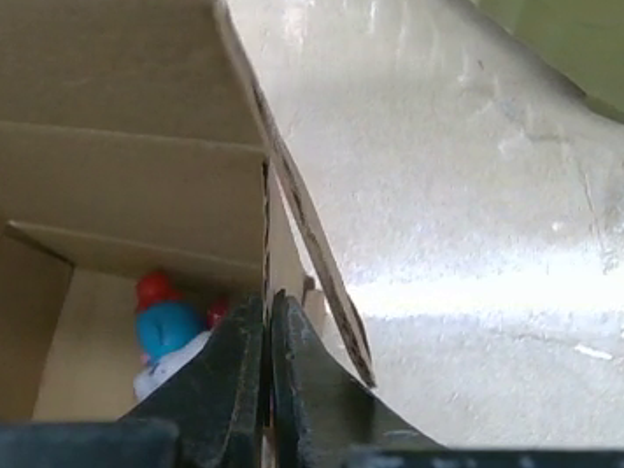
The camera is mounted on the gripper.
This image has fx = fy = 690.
[request] i need the depth for the point at x=300, y=4
I need it in inches. Digits only.
[reply] 11.8
[request] i need the depth for the point at x=104, y=272
I need it in inches. Digits only.
[reply] 10.6
[request] i need the depth for the point at x=379, y=379
I need it in inches. Digits only.
[reply] 10.4
[request] i need the depth for the point at x=370, y=435
I need it in inches. Digits only.
[reply] 3.0
[request] i need the depth for the point at x=174, y=127
I need it in inches. Digits only.
[reply] 4.7
